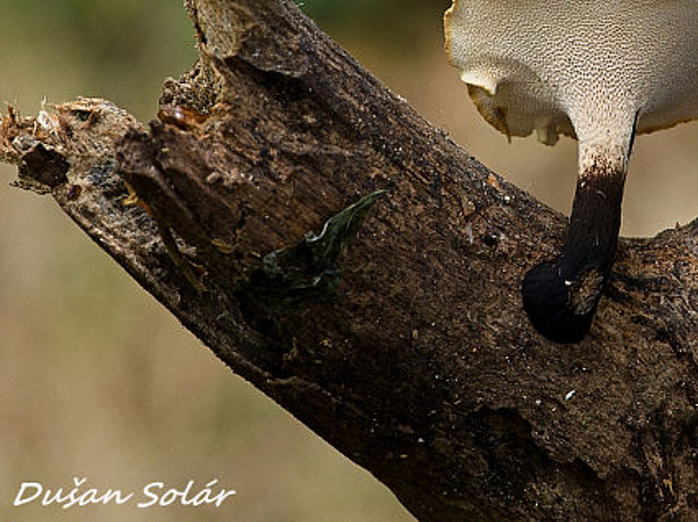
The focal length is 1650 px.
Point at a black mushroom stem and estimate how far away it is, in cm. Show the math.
Location: (579, 256)
Endpoints: (549, 337), (630, 143)
Apparent size = sqrt((630 - 549)^2 + (337 - 143)^2) = 210 px
True size ≈ 2.5 cm
Depth = focal length * true size / apparent size = 1650 * 2.5 / 210 = 19.6 cm
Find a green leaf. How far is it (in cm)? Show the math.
Location: (308, 261)
Endpoints: (262, 303), (385, 193)
Apparent size = sqrt((385 - 262)^2 + (303 - 193)^2) = 165 px
True size ≈ 1.8 cm
Depth = focal length * true size / apparent size = 1650 * 1.8 / 165 = 18.0 cm
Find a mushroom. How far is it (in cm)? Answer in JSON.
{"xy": [598, 84], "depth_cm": 20.6}
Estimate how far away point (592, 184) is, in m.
0.20
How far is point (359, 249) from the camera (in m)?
0.18
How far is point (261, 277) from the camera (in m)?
0.18
